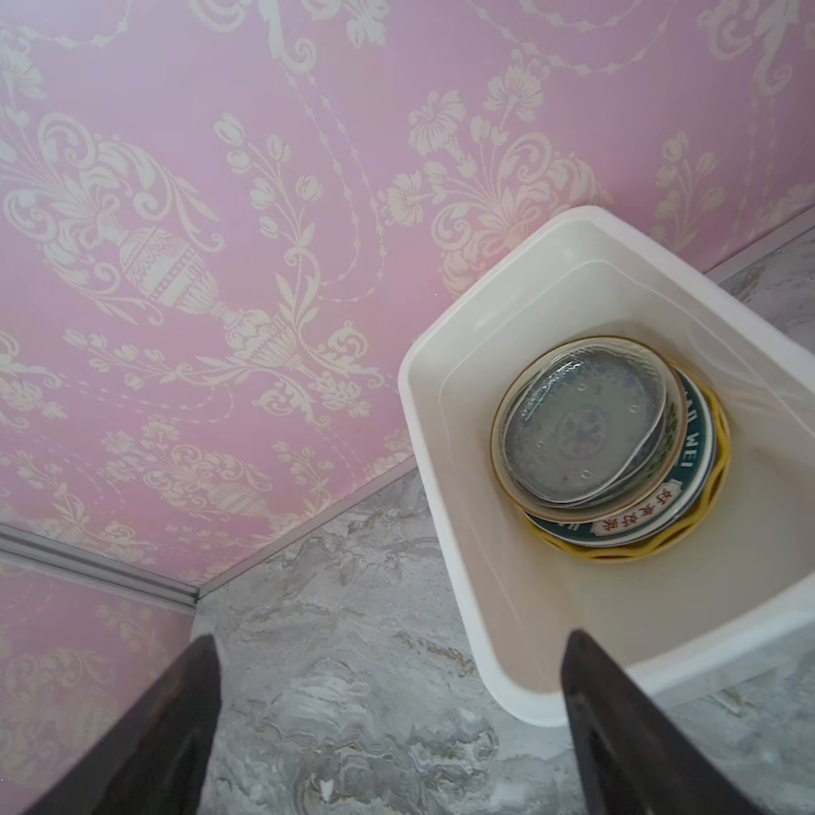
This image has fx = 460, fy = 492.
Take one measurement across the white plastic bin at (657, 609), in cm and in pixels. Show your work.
Actual span ≈ 23.2 cm
Edge pixels: (464, 621), (791, 341)
Apparent span = √((791 - 464)² + (621 - 341)²) = 430 px
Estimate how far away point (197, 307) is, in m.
0.49
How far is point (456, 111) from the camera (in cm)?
38.2
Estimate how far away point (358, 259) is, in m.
0.47
